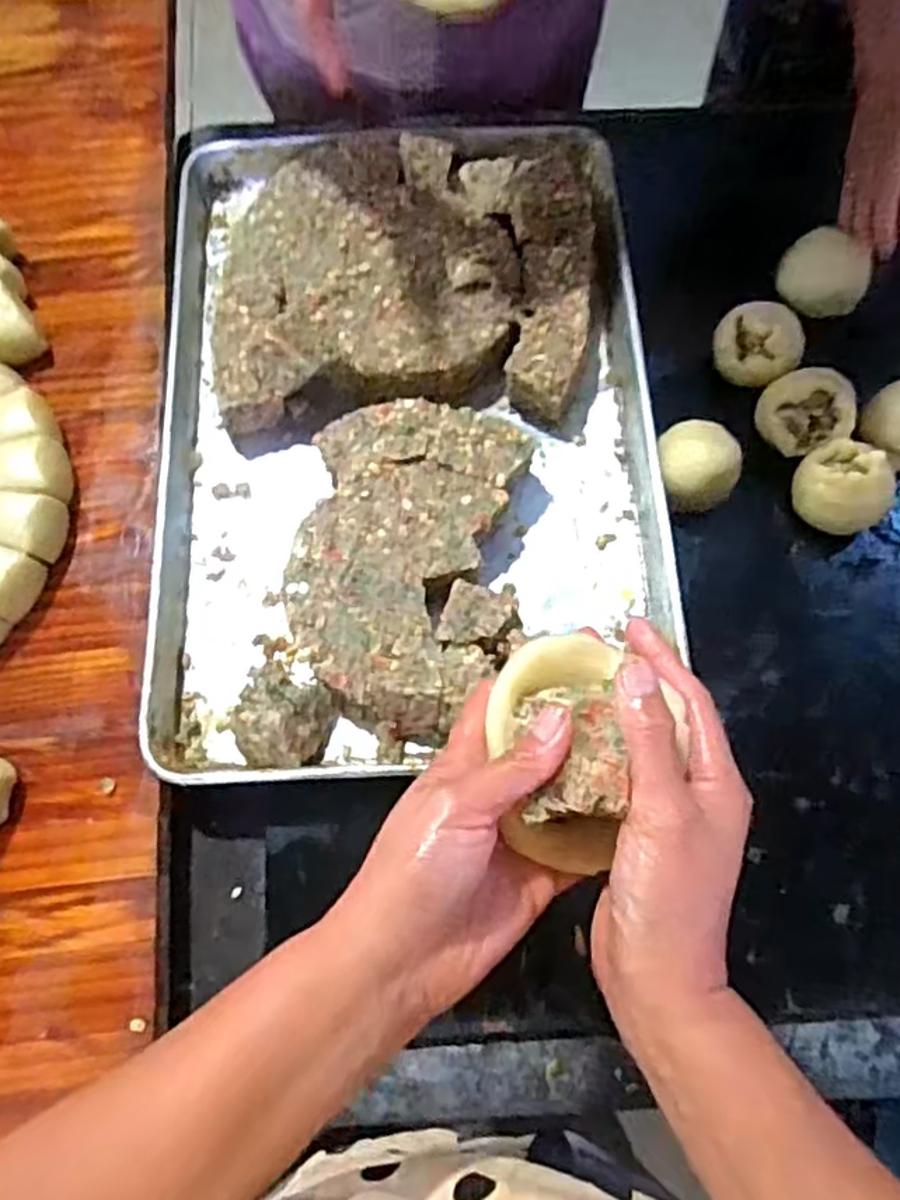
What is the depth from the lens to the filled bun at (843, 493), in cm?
67.2
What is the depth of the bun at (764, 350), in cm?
72.2
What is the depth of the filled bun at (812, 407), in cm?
69.1
